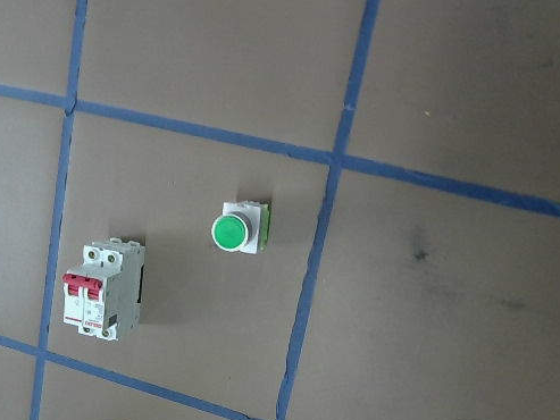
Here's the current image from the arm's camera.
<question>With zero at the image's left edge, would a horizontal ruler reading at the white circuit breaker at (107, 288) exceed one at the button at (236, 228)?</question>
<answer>no</answer>
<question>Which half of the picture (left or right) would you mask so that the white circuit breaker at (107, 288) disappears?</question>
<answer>left</answer>
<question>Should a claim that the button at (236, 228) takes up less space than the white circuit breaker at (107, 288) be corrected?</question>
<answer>no</answer>
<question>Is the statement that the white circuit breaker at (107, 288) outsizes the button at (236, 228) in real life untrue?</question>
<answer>no</answer>
